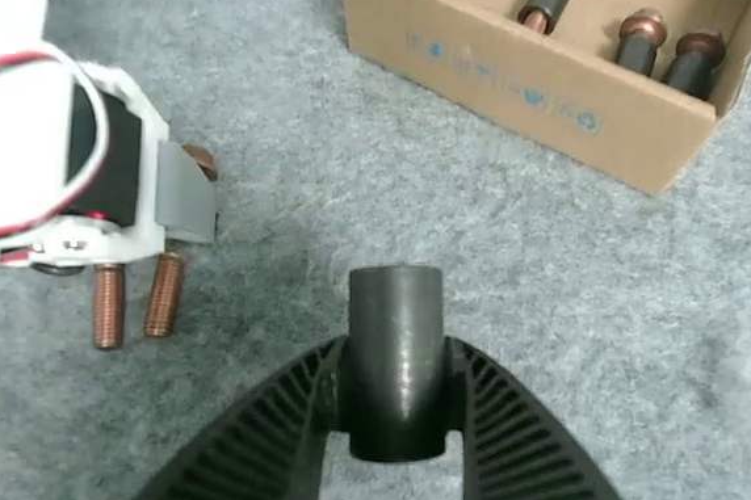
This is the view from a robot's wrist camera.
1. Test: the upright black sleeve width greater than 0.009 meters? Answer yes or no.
yes
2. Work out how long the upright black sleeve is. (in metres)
0.036
